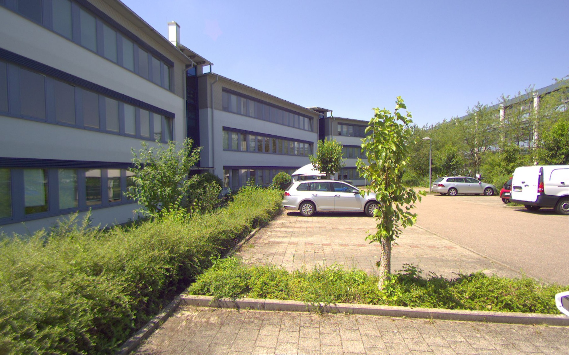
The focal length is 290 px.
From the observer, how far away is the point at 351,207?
1177 centimetres

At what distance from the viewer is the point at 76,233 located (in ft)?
36.2

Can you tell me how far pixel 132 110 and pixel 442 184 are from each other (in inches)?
851

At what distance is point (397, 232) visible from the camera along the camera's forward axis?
799 centimetres

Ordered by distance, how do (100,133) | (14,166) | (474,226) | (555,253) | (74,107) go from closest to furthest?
1. (555,253)
2. (474,226)
3. (14,166)
4. (74,107)
5. (100,133)

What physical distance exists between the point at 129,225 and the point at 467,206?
15.1 meters

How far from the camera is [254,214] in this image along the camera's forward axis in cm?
897

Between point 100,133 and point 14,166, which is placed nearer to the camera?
point 14,166

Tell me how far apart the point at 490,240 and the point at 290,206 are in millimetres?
6879

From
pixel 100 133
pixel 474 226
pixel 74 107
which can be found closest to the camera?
pixel 474 226

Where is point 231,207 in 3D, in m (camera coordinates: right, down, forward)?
(-1.93, 0.94, 10.15)

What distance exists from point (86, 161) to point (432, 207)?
50.0ft

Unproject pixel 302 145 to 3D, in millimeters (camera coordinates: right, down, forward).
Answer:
(1995, -4152, 37265)

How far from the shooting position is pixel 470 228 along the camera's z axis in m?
8.40

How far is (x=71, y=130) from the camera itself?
448 inches

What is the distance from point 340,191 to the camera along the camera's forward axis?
11829mm

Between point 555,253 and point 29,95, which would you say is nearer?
point 555,253

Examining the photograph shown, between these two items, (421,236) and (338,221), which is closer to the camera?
(421,236)

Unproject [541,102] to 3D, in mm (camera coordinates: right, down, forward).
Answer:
(22913, -6709, 26234)

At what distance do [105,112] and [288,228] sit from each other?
34.7 feet

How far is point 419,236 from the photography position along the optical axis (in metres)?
7.42

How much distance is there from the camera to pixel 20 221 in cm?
943

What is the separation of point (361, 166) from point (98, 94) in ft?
44.3
